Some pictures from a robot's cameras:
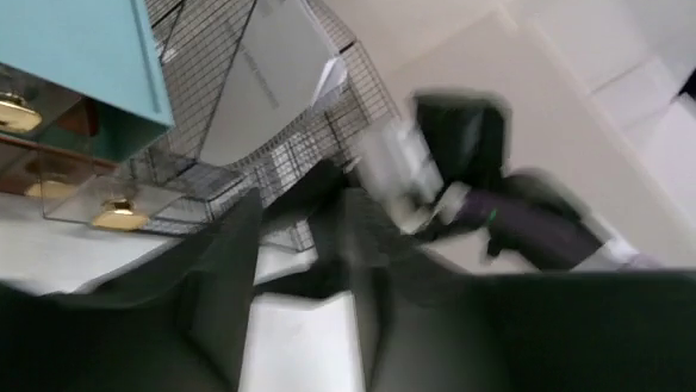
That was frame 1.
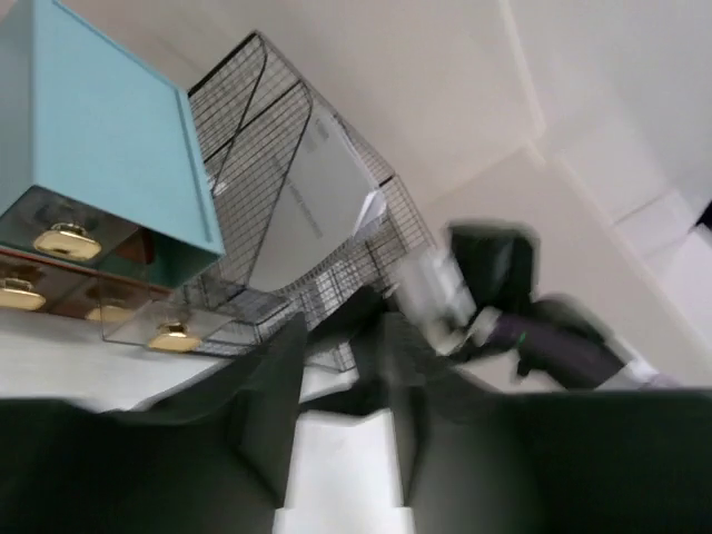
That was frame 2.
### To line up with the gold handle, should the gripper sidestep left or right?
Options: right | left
left

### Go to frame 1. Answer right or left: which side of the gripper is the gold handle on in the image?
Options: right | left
left

